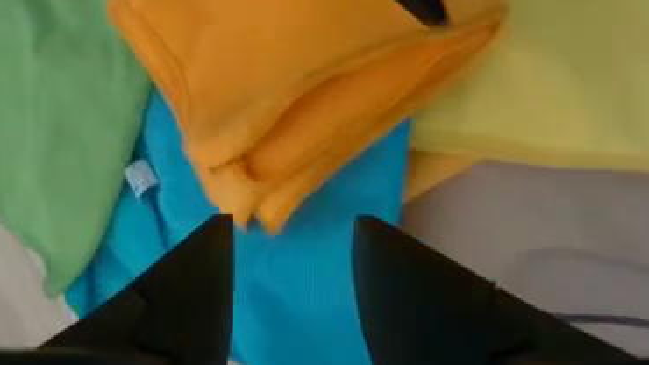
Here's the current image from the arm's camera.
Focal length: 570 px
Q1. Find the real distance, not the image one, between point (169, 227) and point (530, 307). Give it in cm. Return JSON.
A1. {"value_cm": 28.7}

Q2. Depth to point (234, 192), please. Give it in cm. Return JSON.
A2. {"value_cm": 22.9}

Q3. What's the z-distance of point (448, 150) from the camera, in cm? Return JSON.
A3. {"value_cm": 25.1}

